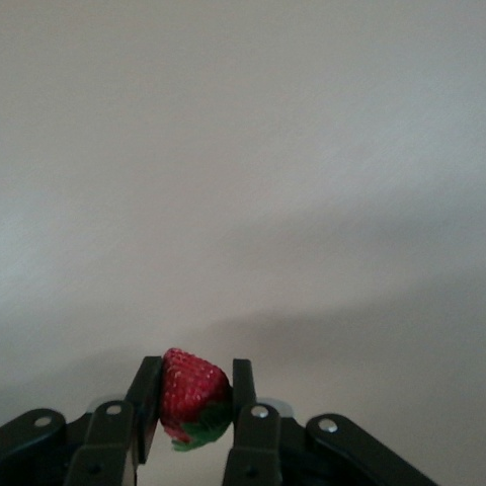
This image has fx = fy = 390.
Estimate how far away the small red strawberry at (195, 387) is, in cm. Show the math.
Real size ≈ 3.2 cm
Edges: (195, 355), (195, 448)
Apparent size = 448 − 355 = 93 px
Depth = focal length × real size ÷ apparent size = 390 × 3.2 ÷ 93 = 13.4 cm
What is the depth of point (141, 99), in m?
0.231
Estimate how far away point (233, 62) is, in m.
0.234
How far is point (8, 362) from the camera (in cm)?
22.9
